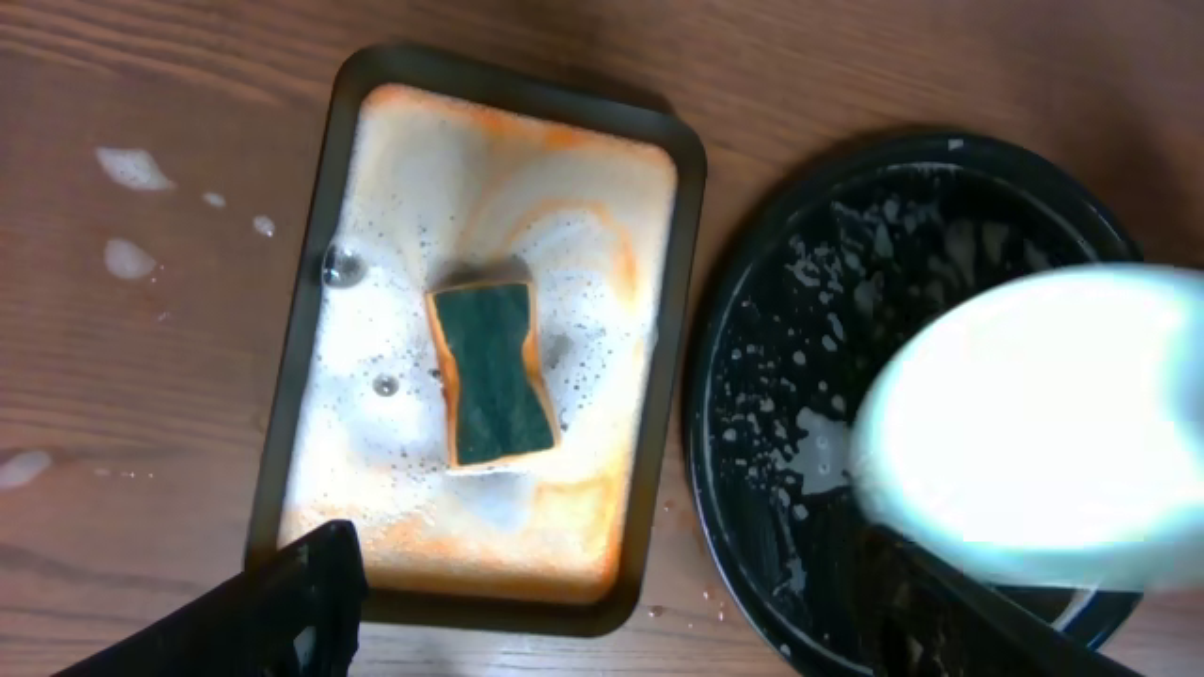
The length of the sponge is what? 4.0 in
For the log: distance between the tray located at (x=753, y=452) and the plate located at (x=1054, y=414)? 6.4 in
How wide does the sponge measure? 1.9 in
